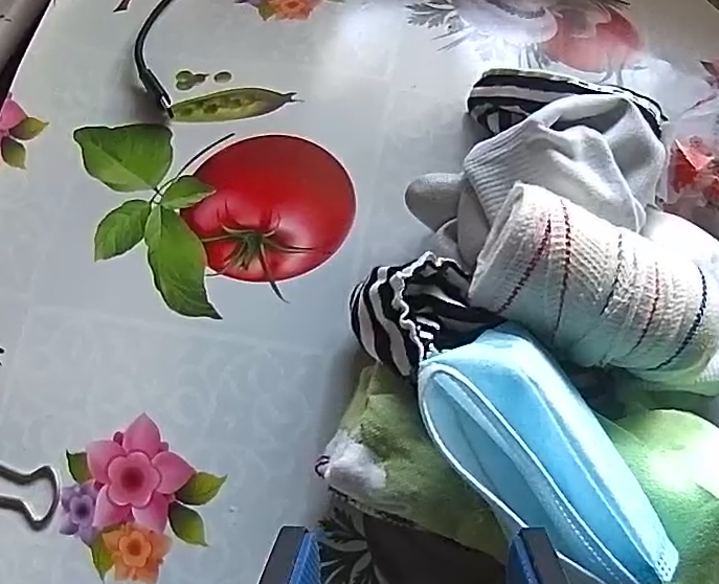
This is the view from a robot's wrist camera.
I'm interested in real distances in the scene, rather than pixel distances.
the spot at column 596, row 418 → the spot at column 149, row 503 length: 15 cm
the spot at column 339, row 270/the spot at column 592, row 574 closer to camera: The spot at column 592, row 574
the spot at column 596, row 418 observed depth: 17 cm
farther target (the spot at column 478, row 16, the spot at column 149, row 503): The spot at column 478, row 16
